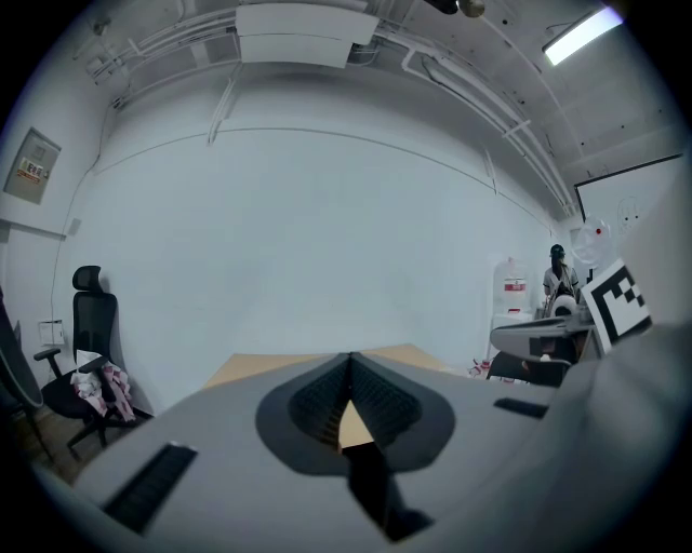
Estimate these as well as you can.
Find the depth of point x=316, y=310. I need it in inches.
About 31.7 in from the camera.
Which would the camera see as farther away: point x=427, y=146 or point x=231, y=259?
That would be point x=427, y=146.
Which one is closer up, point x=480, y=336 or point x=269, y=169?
Point x=269, y=169, I think.
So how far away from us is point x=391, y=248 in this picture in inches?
Point x=391, y=248 sits about 36.2 in away.
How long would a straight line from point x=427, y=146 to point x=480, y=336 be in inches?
They're about 65.0 in apart.
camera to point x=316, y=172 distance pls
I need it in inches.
32.4 in.
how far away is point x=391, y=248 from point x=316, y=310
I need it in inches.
21.5 in
